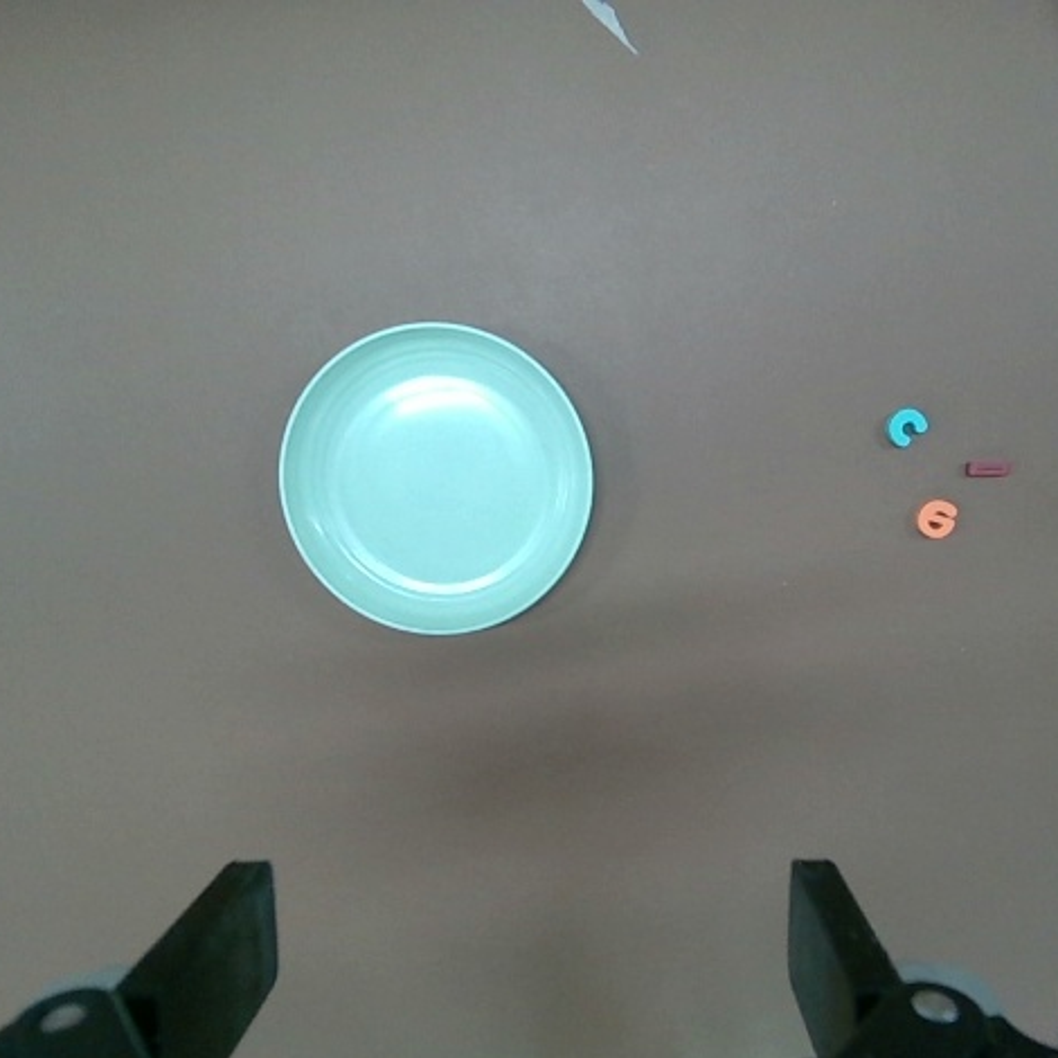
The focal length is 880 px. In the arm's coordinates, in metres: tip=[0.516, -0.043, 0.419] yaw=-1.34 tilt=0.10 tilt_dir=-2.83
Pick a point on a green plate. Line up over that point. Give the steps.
Green plate: at (435, 467)
Where the gripper would land: (568, 531)
Gap right in the image ≈ -0.086 m
Gap up in the image ≈ 0.043 m
Image right, in the arm's axes = (cos(yaw), sin(yaw)) = (cos(-1.34), sin(-1.34)) = (0.229, -0.973)
Image up, in the arm's axes = (-sin(yaw), cos(yaw)) = (0.973, 0.229)
Move = gap right × image right + gap up × image up = -0.086 × (0.229, -0.973) + 0.043 × (0.973, 0.229) = (0.022, 0.094) m
Target = tip + move = (0.516, -0.043) + (0.022, 0.094) = (0.538, 0.051) m
Length of the move = √(0.022² + 0.094²) = 0.097 m
Lined up before the move (within 0.02 m)? 0.097 ≥ 0.02, so no
